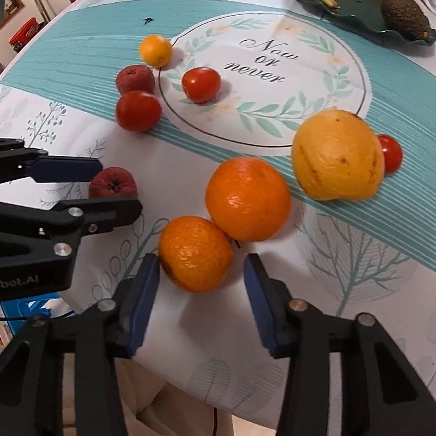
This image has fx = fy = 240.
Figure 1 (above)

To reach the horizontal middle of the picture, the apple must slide right.
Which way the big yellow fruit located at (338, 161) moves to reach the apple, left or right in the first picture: left.
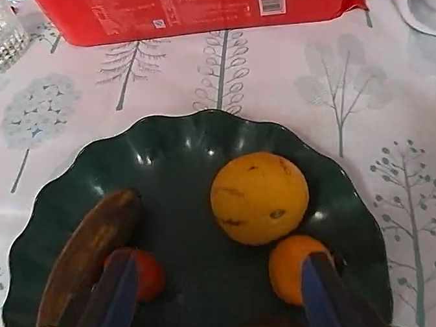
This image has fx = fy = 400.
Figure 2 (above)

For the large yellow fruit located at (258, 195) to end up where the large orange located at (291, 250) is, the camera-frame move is 1.7 cm right, 2.9 cm down and 0.4 cm back.
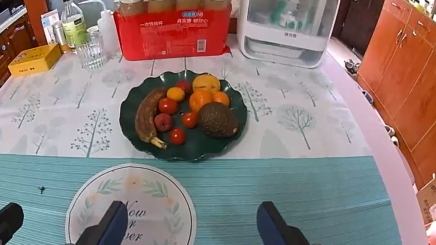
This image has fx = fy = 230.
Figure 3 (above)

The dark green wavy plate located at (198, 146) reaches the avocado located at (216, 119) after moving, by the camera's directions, 2.9 cm right, 4.3 cm up and 2.1 cm back.
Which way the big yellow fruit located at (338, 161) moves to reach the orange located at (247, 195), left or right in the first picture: left.
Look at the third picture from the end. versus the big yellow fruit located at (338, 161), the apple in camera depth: farther
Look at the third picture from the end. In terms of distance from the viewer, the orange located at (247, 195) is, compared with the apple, closer.
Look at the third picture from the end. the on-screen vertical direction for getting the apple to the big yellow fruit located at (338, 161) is down
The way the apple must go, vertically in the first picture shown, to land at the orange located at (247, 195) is down.
